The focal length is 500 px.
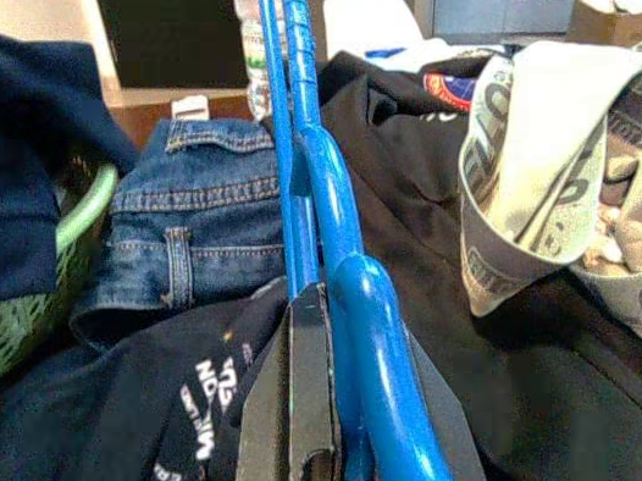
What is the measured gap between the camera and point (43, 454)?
19.2 centimetres

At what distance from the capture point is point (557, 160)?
203 millimetres

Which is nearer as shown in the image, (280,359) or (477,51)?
(280,359)

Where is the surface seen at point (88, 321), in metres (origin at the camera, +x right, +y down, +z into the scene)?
(-0.127, 0.044, 0.262)

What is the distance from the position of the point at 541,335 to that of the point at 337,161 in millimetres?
147

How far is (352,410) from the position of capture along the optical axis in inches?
2.88

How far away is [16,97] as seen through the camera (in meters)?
0.228

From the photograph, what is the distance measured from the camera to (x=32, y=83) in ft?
0.769

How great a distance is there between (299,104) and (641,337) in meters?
0.167

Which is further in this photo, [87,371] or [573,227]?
[87,371]

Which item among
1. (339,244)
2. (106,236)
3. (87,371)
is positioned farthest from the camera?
(106,236)

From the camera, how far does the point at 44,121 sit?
254 millimetres

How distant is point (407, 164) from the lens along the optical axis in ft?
0.807

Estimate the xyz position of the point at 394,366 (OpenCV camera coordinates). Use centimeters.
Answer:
(0.9, 1.5, 6.0)

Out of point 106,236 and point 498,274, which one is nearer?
point 498,274

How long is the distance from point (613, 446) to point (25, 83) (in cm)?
28.9

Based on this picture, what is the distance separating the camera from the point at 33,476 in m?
0.186

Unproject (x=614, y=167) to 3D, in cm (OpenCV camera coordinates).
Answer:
(12.4, -3.1, 21.0)

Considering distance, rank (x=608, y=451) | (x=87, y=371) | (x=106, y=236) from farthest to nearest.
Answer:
(x=106, y=236)
(x=87, y=371)
(x=608, y=451)

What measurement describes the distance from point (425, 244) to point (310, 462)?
0.565 ft

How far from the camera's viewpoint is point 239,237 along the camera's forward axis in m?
0.288

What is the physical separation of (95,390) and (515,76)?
0.810 ft
